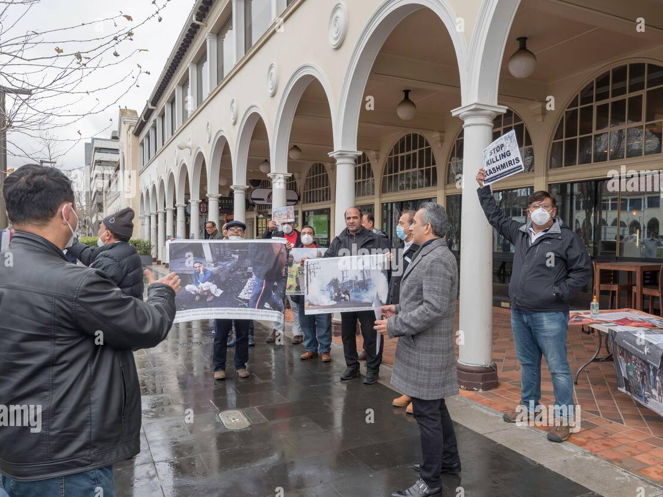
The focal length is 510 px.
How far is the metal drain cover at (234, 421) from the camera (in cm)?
475.4
